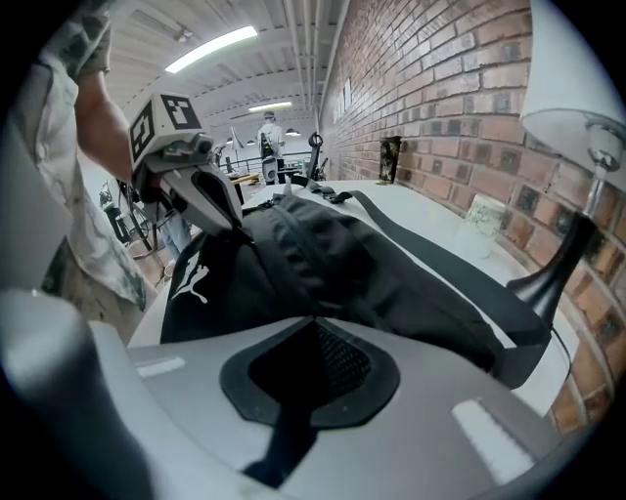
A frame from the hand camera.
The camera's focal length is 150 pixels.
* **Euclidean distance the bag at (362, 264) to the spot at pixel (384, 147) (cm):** 60.6
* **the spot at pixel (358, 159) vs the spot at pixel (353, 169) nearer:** spot at pixel (358, 159)
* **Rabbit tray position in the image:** Can't see any Rabbit tray
